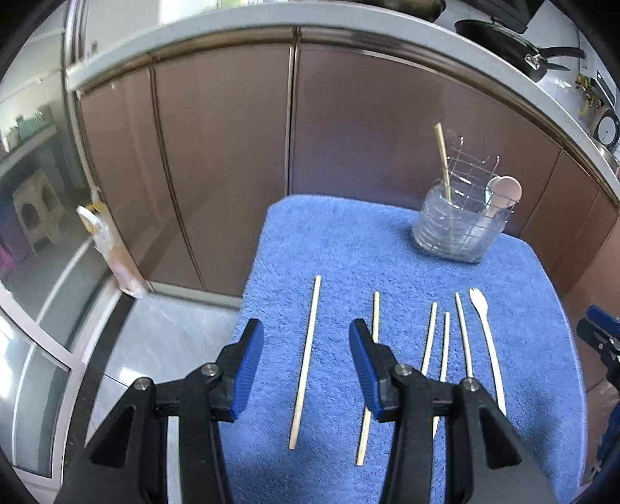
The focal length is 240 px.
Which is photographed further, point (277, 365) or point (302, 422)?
point (277, 365)

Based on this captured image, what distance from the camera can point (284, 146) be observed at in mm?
361

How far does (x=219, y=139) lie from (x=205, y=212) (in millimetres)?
175

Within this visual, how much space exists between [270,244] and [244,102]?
234 millimetres

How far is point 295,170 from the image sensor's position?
0.393 meters

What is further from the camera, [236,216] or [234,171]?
[236,216]

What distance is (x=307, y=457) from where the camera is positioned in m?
0.149

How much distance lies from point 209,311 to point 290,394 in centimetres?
65.0

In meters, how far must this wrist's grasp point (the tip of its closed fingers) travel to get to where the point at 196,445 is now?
0.093

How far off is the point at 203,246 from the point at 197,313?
1.022 feet

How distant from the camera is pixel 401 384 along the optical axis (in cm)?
6.8

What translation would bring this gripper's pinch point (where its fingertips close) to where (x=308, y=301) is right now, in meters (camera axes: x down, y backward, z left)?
(0.011, -0.133, -0.002)

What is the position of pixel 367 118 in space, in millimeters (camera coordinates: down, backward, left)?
(-220, -310, -93)

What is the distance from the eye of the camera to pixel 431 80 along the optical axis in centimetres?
24.2

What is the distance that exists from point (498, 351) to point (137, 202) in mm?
755

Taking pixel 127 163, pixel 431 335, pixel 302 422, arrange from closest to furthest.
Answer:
pixel 302 422, pixel 431 335, pixel 127 163

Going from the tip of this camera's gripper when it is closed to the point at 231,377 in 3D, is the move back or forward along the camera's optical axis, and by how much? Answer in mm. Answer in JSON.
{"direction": "back", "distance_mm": 58}

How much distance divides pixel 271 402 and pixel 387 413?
15.4 centimetres

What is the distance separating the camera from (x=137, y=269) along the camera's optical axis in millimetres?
666

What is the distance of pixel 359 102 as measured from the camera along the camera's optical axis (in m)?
0.294

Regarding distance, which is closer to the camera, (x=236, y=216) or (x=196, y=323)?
(x=236, y=216)

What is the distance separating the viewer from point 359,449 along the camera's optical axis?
0.154 m

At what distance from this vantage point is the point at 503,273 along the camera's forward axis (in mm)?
313

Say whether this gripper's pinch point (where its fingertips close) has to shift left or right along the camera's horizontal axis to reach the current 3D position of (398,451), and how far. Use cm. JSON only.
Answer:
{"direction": "right", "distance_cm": 2.3}

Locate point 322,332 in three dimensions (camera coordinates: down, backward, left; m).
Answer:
(0.074, -0.238, -0.016)

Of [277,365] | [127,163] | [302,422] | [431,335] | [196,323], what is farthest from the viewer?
[196,323]

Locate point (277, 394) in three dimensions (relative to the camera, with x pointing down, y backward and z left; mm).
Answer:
(120, -190, 27)
